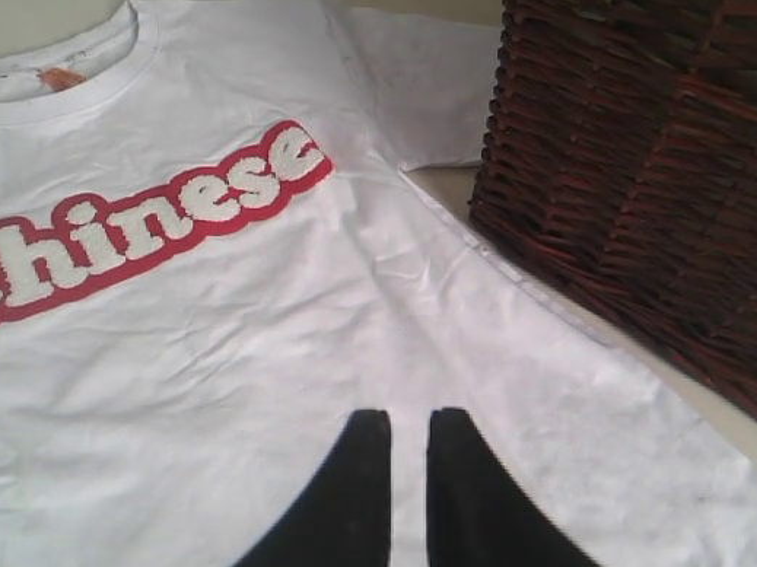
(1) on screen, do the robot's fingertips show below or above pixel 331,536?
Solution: Above
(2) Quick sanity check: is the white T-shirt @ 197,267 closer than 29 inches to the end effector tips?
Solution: Yes
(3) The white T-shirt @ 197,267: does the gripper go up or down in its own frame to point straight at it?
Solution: Down
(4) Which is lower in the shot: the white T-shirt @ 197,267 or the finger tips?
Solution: The finger tips
